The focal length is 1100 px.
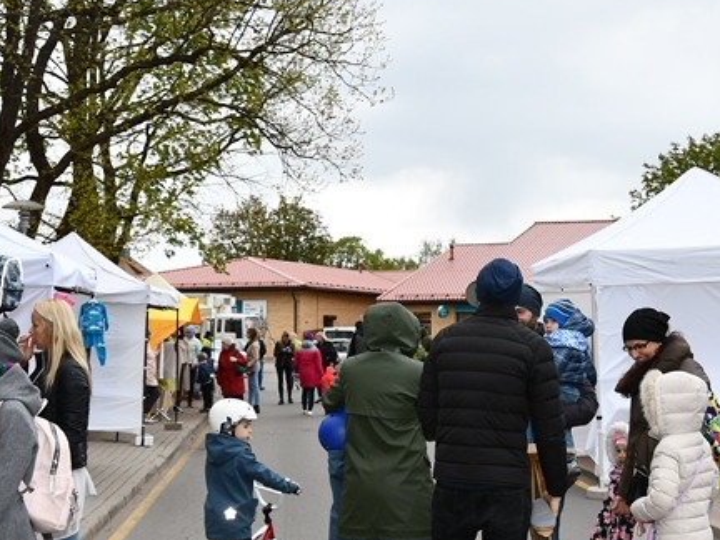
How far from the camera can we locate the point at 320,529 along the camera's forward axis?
1031 cm

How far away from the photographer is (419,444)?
520cm

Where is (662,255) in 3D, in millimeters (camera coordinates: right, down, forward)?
(3392, -150, 12492)

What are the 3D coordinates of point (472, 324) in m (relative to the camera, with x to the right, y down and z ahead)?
(0.49, 0.24, 4.80)

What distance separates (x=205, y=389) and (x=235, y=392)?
7265mm

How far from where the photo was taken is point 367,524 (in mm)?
5101

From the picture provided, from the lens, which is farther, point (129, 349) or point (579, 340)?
point (129, 349)

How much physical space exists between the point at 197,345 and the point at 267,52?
9.12m

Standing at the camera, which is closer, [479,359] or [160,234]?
[479,359]

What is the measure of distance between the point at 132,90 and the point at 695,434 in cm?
1697

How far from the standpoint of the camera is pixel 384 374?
17.1 feet

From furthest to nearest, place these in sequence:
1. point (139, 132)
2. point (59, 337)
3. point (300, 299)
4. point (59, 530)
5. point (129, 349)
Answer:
point (300, 299), point (139, 132), point (129, 349), point (59, 337), point (59, 530)

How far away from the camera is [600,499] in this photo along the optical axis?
11.9 metres

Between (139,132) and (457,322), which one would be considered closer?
(457,322)

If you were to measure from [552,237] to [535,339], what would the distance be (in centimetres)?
5503

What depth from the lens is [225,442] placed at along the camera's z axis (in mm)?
6175

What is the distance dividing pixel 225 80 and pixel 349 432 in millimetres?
16225

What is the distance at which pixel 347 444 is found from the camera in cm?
531

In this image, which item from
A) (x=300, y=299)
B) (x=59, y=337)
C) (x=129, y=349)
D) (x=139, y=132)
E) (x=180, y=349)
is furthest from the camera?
(x=300, y=299)

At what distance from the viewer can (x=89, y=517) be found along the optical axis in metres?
10.3

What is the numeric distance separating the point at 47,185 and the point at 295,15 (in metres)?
5.66

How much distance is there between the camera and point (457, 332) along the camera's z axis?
4.80m

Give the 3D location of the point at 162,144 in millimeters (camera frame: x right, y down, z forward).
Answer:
(-3772, -2385, 21090)
